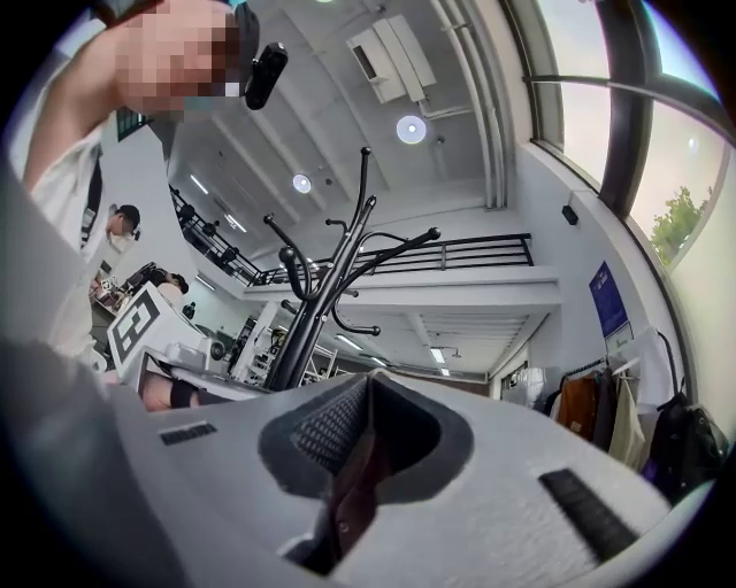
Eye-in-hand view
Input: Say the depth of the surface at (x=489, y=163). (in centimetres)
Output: 226.7 cm
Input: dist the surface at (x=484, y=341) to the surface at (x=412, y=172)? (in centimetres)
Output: 433.9 cm
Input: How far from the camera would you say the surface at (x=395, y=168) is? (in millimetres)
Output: 3951 mm
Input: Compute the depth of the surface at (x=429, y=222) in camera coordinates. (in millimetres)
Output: 3534 mm
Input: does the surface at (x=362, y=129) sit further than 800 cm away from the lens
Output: no
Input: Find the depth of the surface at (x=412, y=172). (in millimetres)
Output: 3906 mm
